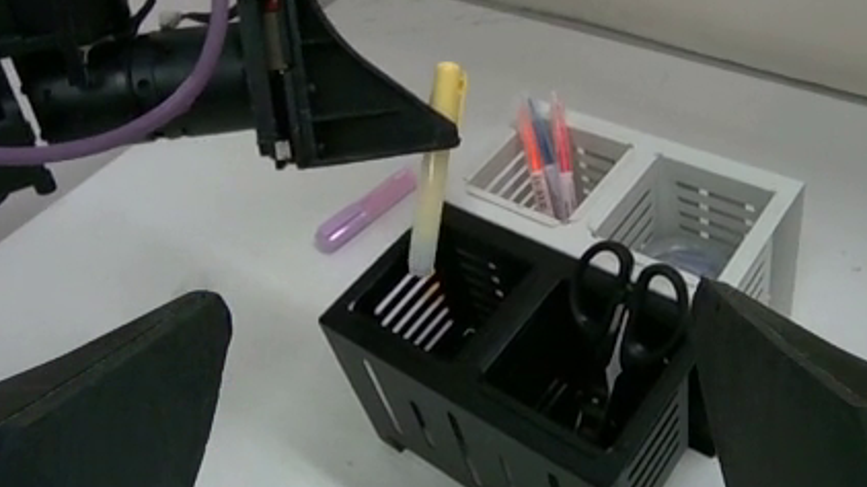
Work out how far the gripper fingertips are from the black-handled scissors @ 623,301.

Around 0.262 meters, I'd say.

